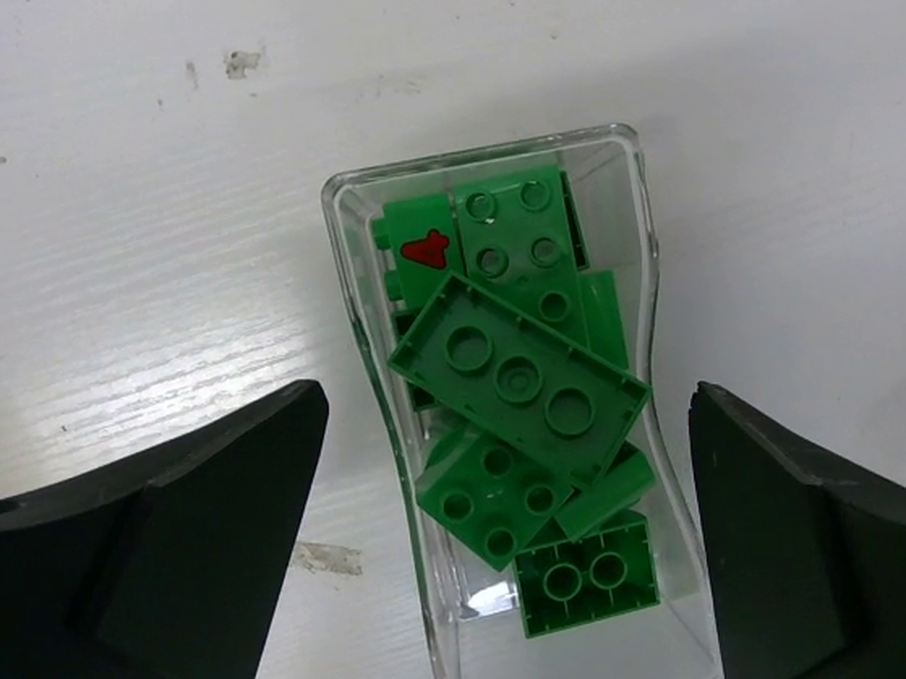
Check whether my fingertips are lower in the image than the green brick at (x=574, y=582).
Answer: no
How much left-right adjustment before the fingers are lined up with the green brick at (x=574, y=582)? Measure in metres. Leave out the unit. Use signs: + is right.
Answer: 0.025
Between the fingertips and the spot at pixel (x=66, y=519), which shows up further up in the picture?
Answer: the fingertips
